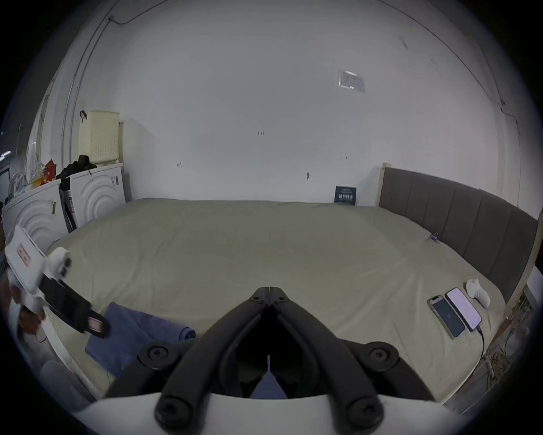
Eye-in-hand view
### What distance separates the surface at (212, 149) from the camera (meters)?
1.030 meters

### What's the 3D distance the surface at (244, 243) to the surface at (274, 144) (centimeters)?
77.3 centimeters

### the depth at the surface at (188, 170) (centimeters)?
107.8 centimeters

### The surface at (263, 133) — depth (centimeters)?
99.3 centimeters

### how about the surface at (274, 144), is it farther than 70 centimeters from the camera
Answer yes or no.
yes

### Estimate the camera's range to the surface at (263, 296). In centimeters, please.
9.5 centimeters

